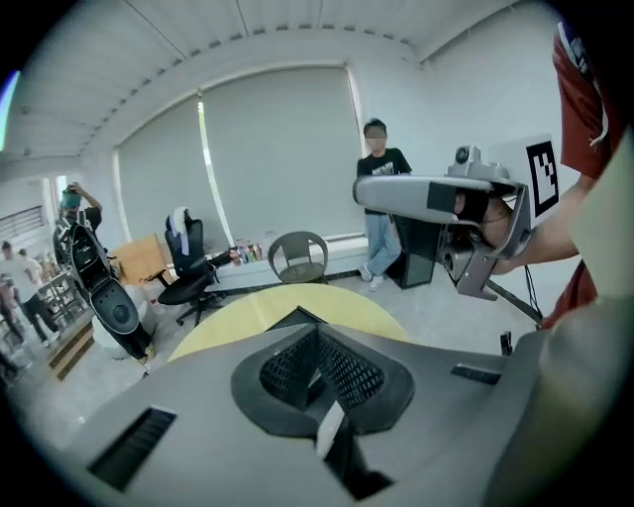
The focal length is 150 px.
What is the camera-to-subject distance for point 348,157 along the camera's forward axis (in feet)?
5.807

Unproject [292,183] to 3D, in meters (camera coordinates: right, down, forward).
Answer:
(-0.303, -0.864, 1.831)

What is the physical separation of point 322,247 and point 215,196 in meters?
1.569

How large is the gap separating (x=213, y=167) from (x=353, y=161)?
1.833 meters

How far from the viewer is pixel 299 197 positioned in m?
1.922

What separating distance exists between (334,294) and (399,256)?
1.405m

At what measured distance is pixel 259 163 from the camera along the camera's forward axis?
5.421 feet

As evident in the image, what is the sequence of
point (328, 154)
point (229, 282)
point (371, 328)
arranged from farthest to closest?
point (229, 282), point (328, 154), point (371, 328)

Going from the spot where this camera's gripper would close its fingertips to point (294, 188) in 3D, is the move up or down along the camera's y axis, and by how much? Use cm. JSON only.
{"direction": "up", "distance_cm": 86.1}

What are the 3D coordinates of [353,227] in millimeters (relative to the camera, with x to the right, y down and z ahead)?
(571, -354, 2247)

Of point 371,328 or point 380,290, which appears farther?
point 380,290

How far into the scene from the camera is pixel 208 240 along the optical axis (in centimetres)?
193.9

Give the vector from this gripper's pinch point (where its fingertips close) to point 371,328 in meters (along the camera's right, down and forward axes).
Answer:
(0.120, 0.126, 0.198)

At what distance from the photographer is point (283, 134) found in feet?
5.043

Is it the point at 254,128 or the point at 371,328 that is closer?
the point at 371,328

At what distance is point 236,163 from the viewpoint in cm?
159.5

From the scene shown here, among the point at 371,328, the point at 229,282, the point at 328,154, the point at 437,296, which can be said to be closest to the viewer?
the point at 371,328

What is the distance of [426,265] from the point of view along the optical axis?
1467 millimetres

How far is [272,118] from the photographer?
1.424 meters

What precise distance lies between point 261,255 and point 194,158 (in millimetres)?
1630

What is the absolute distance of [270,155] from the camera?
5.360 ft

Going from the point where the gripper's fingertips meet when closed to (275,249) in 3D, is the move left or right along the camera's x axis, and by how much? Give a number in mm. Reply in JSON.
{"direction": "left", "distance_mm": 486}

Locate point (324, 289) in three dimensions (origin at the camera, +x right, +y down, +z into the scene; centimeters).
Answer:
(2.8, 13.2, 48.8)

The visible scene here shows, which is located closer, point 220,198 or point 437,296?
point 437,296

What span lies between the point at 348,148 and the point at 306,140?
548mm

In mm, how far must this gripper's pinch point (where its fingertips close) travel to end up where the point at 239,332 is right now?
387

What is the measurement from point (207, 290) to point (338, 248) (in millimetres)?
2187
